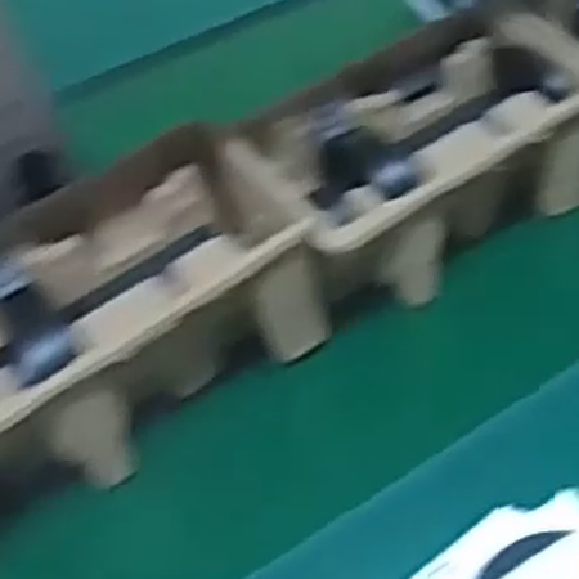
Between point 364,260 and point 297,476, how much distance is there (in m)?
0.171

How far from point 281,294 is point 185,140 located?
12.0 cm

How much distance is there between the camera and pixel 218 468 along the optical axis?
2.298ft

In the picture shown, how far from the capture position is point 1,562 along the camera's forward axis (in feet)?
2.135

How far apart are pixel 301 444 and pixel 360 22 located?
548mm

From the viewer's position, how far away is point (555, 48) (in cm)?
67.2

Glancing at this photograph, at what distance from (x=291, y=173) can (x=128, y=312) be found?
0.158m

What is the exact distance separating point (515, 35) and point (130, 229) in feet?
0.962

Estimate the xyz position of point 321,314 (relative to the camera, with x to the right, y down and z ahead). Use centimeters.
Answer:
(2.1, 1.5, 65.7)

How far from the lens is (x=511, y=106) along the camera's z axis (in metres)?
0.637

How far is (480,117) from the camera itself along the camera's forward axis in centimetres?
63.9

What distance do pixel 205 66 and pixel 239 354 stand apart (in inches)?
19.15

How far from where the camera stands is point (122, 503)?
0.679 metres

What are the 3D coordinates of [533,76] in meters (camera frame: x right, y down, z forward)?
(0.175, -0.153, 0.706)

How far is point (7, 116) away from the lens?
2.269ft

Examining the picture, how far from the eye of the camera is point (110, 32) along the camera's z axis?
3.390ft

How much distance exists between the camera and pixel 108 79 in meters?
1.042

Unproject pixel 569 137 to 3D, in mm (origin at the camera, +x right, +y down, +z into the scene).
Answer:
(186, -101, 655)
